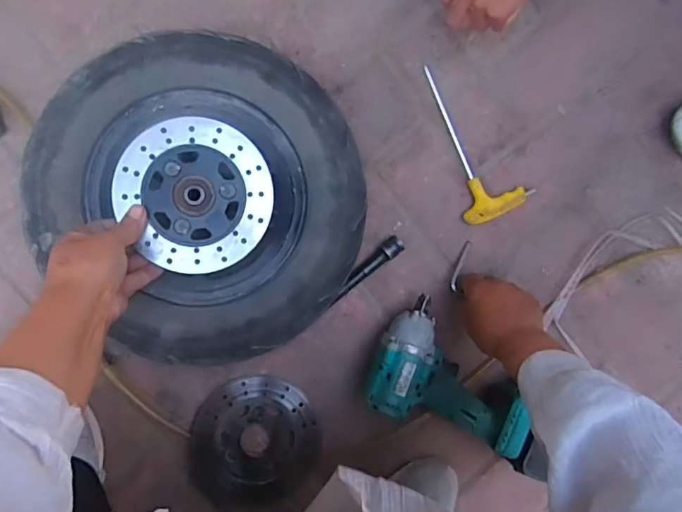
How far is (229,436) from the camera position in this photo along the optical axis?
22.02 inches

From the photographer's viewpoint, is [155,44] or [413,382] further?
[413,382]

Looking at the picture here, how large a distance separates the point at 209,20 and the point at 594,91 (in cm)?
50.2

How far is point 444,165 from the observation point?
595 mm

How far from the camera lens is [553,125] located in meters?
0.619

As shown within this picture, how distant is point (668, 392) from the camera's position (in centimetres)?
64.2

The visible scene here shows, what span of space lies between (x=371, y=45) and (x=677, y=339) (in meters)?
0.571

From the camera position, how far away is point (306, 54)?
0.573 m

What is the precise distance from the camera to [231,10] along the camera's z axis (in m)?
0.557

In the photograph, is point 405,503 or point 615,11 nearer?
point 405,503

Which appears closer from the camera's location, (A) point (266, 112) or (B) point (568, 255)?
(A) point (266, 112)

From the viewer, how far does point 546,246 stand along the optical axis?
616 mm

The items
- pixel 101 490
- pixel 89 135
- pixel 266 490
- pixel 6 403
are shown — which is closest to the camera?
pixel 6 403

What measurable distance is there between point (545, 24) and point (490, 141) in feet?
0.551

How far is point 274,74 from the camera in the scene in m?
0.483

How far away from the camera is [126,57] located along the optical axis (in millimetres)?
462

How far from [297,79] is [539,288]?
1.318ft

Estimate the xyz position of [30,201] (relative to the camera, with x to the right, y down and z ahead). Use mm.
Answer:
(-305, -53, 458)

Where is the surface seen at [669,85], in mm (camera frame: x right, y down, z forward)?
(444, -231, 632)

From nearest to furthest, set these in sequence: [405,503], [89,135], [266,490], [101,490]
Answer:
1. [405,503]
2. [89,135]
3. [101,490]
4. [266,490]

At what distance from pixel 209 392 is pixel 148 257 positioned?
19.6 centimetres

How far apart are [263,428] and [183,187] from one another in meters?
0.305

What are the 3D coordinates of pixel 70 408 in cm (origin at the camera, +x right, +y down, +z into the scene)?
(-18.0, 10.1, 31.1)
